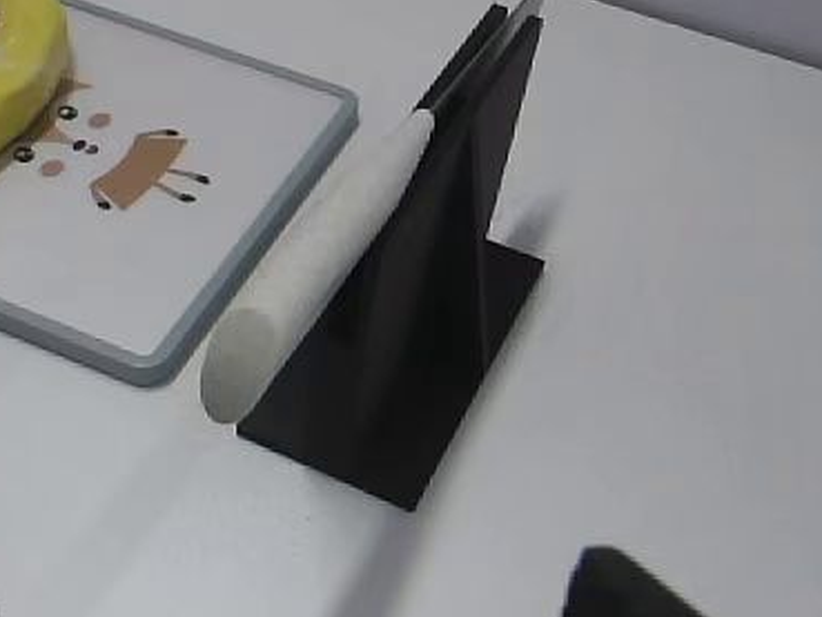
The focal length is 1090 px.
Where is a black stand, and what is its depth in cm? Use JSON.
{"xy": [368, 402], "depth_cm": 40.5}
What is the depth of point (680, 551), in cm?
40.8
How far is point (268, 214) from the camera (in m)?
0.506
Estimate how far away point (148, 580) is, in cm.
38.9
